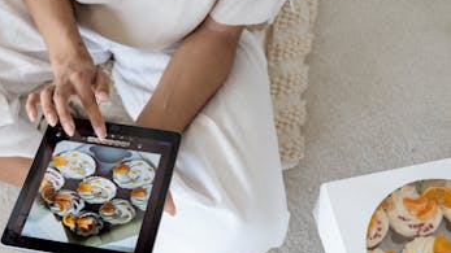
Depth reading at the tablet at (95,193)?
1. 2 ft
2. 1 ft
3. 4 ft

3

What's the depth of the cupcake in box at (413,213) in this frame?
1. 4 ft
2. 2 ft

1

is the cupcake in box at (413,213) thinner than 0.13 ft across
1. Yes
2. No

2

